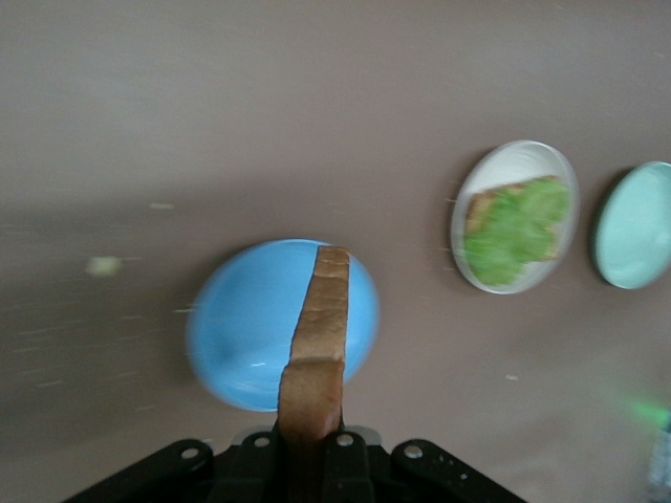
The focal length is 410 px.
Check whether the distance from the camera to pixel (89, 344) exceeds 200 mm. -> yes
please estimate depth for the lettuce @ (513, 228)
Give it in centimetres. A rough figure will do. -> 54 cm
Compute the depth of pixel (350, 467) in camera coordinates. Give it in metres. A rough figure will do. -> 0.10 m
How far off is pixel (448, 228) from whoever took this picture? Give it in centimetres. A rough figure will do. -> 51 cm
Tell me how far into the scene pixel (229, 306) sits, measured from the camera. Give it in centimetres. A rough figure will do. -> 42 cm
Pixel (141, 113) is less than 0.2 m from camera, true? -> no
